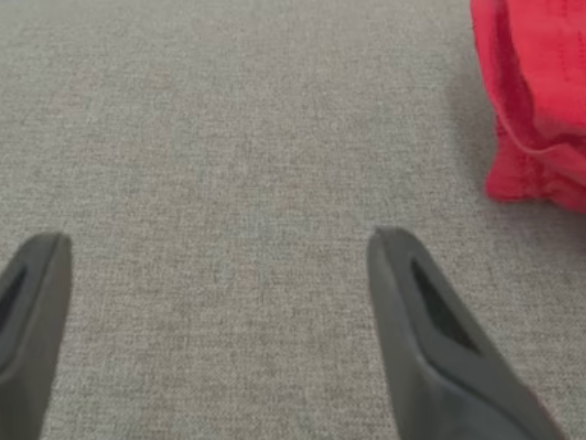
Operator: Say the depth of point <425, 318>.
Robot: Approximately 9.4 cm.
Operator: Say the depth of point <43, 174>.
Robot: Approximately 24.7 cm.
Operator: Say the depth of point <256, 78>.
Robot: Approximately 30.4 cm.
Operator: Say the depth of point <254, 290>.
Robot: Approximately 20.7 cm.
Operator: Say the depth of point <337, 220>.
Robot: Approximately 23.0 cm.
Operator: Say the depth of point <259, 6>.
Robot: Approximately 37.5 cm.
